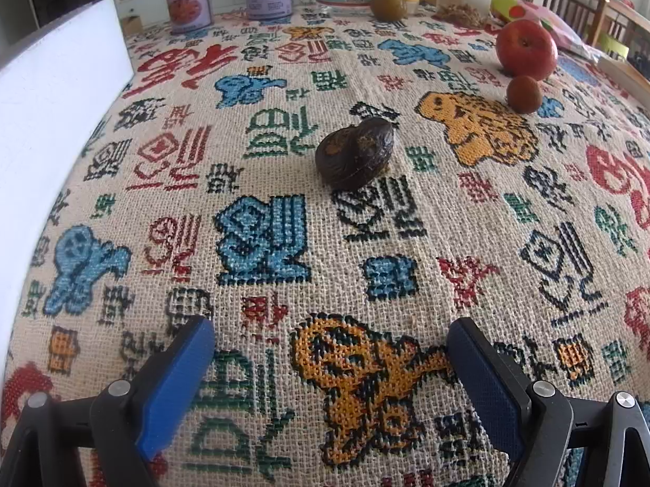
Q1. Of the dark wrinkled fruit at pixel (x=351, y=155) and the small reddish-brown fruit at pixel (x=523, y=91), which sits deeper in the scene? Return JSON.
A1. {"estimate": "small reddish-brown fruit"}

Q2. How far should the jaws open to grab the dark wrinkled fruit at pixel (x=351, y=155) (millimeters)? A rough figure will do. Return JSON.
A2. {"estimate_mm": 39}

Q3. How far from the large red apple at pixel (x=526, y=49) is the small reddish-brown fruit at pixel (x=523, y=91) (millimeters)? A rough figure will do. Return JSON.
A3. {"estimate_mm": 78}

